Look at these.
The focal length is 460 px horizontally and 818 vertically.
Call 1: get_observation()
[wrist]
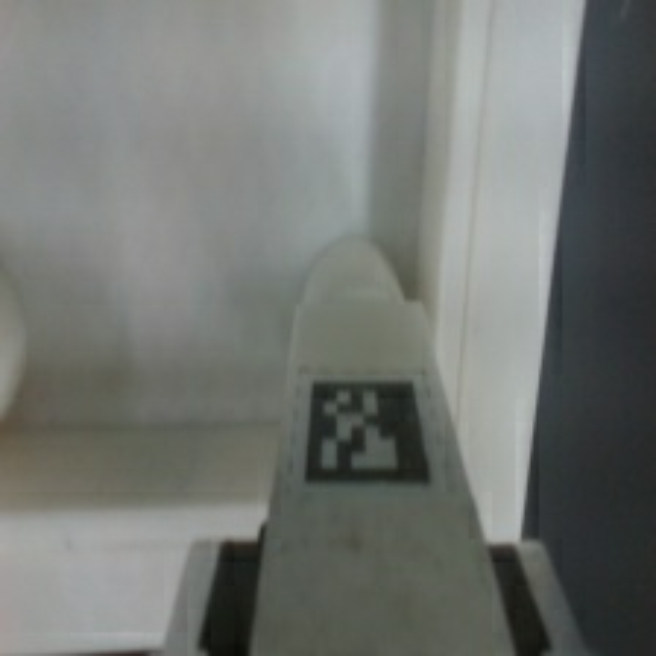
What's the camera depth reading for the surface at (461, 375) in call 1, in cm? Seen from the camera, the surface at (461, 375) in call 1 lies at a depth of 11.4cm.
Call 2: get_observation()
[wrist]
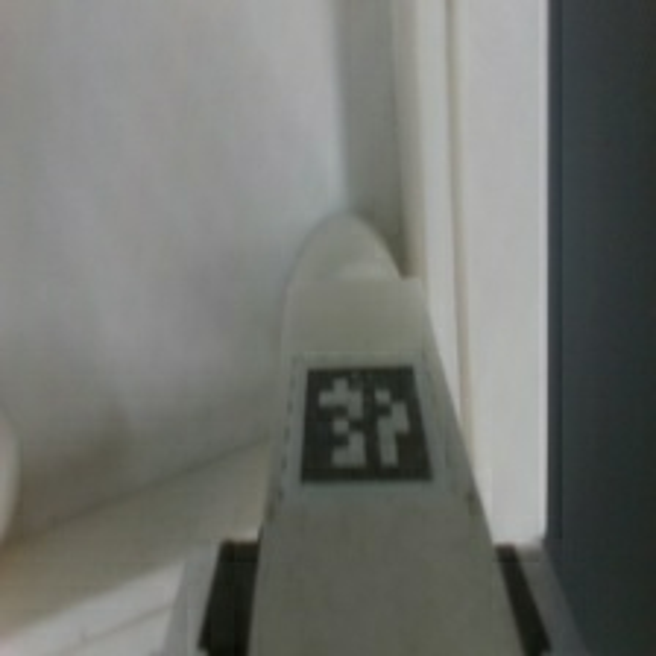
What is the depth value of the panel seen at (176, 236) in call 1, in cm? The depth at the panel seen at (176, 236) in call 1 is 12.8cm.
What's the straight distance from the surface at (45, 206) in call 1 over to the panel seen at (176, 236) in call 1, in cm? Measured in 3D, the distance from the surface at (45, 206) in call 1 to the panel seen at (176, 236) in call 1 is 3.5cm.
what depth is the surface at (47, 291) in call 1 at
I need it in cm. From where the picture was taken, the surface at (47, 291) in call 1 is about 12.9cm away.
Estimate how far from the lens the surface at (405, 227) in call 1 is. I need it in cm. The camera sees the surface at (405, 227) in call 1 at a depth of 12.9cm.
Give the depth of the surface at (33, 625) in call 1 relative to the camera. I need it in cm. The range from the camera to the surface at (33, 625) in call 1 is 12.2cm.
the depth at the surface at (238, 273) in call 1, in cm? Along the camera's viewing axis, the surface at (238, 273) in call 1 is 13.0cm out.
